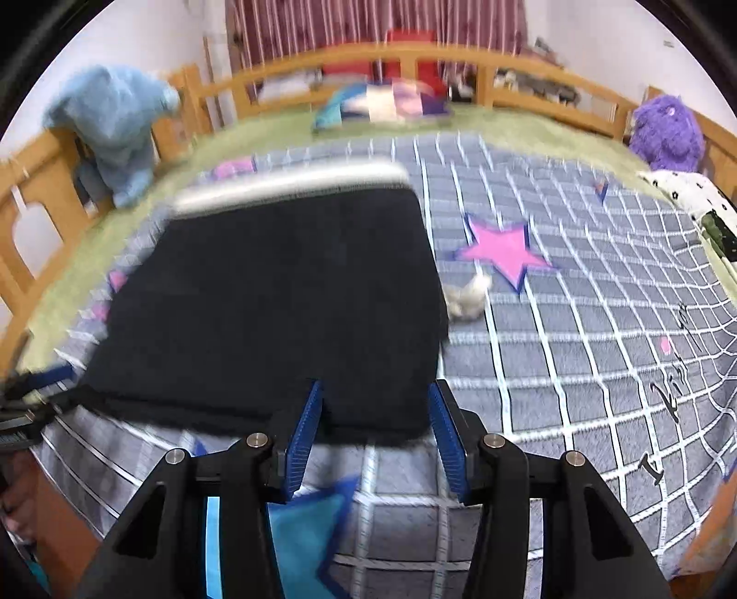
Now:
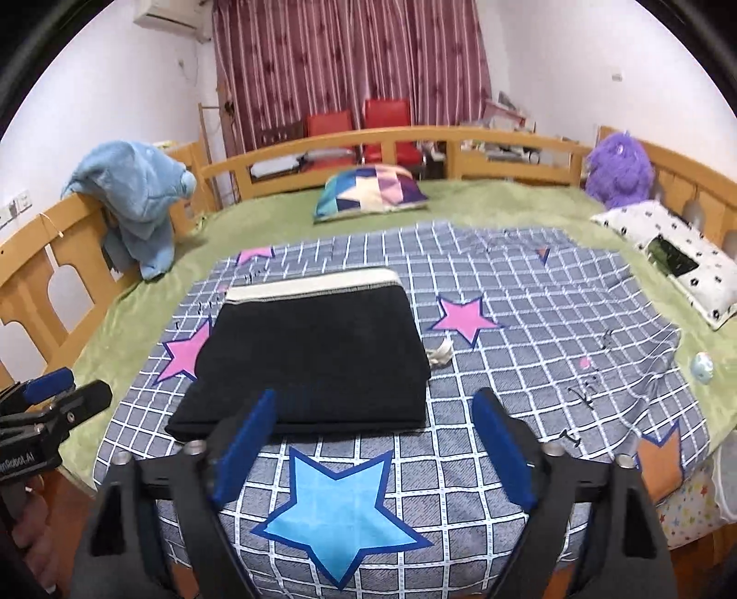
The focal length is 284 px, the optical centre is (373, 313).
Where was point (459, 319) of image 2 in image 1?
[496, 250]
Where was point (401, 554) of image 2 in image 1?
out of view
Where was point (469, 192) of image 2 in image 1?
[500, 120]
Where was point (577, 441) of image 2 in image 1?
[659, 475]
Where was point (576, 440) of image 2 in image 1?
[659, 474]
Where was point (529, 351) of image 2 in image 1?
[598, 314]
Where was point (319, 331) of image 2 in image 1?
[266, 248]
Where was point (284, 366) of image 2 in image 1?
[202, 303]
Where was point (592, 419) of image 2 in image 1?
[676, 438]
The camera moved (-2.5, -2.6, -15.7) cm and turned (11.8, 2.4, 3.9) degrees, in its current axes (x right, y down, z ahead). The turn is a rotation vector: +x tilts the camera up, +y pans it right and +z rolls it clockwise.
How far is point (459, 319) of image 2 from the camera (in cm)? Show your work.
Same point in image 1: (496, 250)
Lens distortion: too large to triangulate
Depth by eye ≈ 43.3 cm
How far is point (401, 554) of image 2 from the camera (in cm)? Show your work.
Same point in image 1: out of view, so can't triangulate
Depth by eye ≈ 18.8 cm
